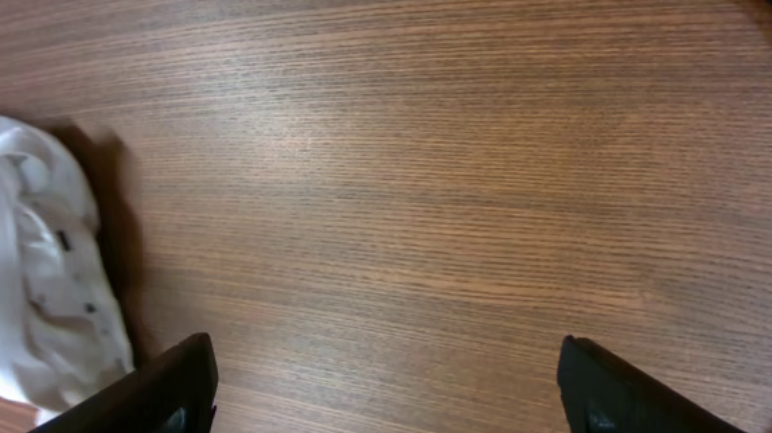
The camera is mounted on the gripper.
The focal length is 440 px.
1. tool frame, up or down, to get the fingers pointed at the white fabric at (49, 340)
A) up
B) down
B
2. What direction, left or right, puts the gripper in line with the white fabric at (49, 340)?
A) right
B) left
B
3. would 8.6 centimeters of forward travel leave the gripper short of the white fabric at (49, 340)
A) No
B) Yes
B
